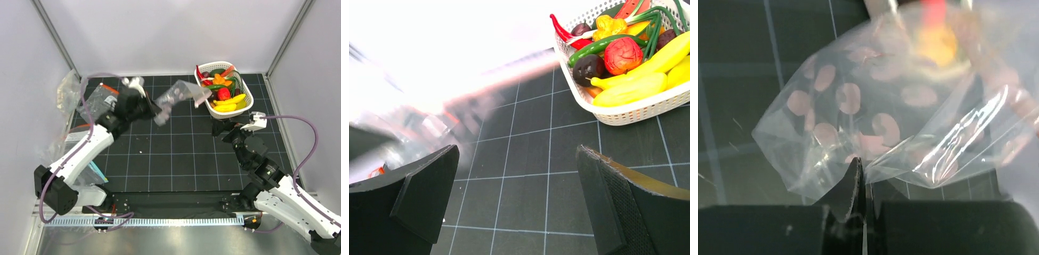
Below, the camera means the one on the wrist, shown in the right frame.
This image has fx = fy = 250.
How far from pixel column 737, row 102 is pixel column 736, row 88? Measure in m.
It comes to 0.019 meters.
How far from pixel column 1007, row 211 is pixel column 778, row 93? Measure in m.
It comes to 0.367 meters.
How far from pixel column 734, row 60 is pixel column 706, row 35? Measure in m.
It comes to 0.041 meters.
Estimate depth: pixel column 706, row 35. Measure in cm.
Around 31.5 centimeters.
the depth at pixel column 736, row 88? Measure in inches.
Maybe 13.0 inches.
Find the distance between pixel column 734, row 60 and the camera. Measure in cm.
Looks like 33.1 centimeters.
